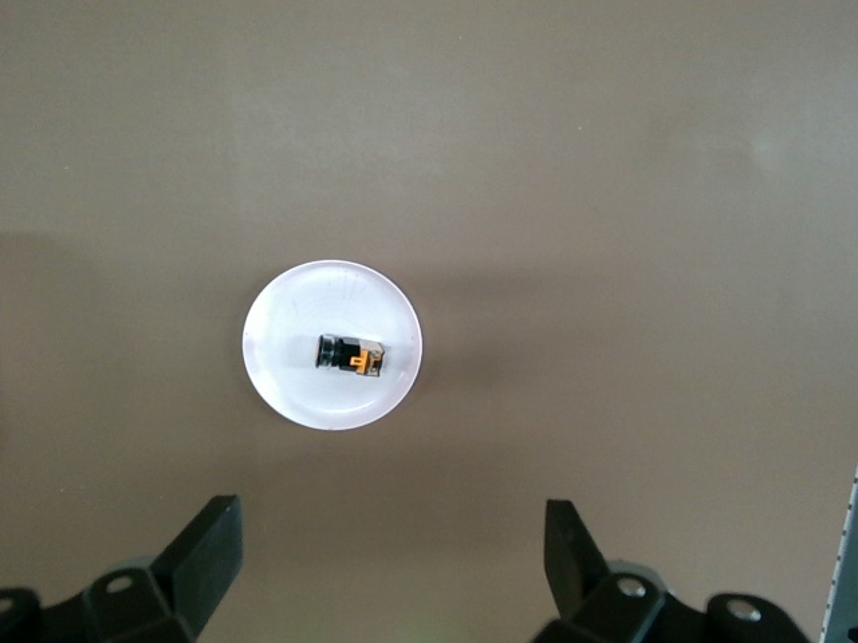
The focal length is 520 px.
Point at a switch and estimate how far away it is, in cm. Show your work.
Pixel: (350, 355)
Opposite edges: (318, 350), (381, 360)
Apparent size = √((381 − 318)² + (360 − 350)²) = 64 px
True size ≈ 6.5 cm
Distance = focal length × true size ÷ apparent size = 520 × 6.5 ÷ 64 = 52.8 cm
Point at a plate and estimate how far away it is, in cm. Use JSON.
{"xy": [290, 389], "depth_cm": 56.3}
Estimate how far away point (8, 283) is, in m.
0.512
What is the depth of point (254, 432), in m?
0.573
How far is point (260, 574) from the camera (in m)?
0.614
